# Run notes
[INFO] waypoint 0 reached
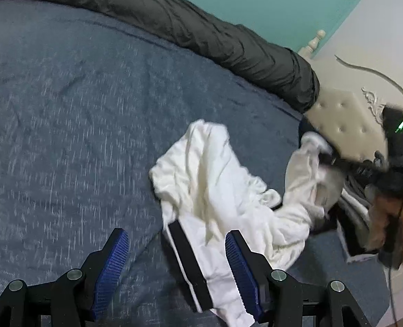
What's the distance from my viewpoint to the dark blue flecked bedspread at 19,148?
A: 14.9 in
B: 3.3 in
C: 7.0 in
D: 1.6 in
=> C
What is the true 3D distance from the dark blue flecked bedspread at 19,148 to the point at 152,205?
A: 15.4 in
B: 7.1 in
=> B
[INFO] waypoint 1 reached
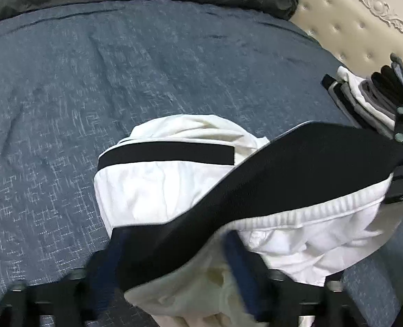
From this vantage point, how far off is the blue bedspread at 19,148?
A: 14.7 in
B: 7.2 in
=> B
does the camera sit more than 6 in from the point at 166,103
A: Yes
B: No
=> A
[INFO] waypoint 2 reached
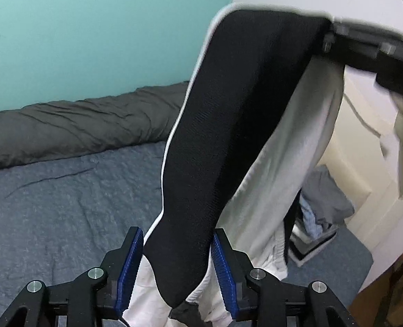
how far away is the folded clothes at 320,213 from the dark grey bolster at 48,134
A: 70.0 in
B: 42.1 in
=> B
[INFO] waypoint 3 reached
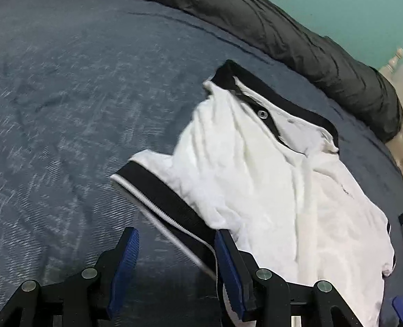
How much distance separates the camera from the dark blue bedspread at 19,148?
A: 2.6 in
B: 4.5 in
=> B
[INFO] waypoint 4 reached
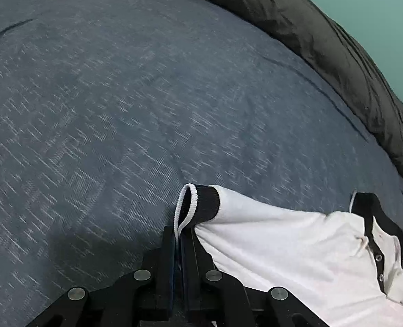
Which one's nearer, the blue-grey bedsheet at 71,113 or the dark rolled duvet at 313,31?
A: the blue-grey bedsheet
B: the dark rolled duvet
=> A
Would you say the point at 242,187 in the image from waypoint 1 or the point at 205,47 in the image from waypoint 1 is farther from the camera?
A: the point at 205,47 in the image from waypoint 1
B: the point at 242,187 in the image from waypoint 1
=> A
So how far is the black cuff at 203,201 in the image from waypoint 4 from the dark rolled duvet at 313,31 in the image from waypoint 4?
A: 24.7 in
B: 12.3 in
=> A
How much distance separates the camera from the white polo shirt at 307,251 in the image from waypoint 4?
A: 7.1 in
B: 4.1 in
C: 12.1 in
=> A
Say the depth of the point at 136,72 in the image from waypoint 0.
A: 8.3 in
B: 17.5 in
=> B
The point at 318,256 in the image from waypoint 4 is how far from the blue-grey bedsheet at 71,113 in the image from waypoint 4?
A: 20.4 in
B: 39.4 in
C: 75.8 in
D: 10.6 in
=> D
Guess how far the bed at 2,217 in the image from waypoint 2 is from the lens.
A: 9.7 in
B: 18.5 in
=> B
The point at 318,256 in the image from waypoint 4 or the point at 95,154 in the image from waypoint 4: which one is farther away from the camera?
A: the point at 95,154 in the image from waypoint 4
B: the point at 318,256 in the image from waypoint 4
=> B
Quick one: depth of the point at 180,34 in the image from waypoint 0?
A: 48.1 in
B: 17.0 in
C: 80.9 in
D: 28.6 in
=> D
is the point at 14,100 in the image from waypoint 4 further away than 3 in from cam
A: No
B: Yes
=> B
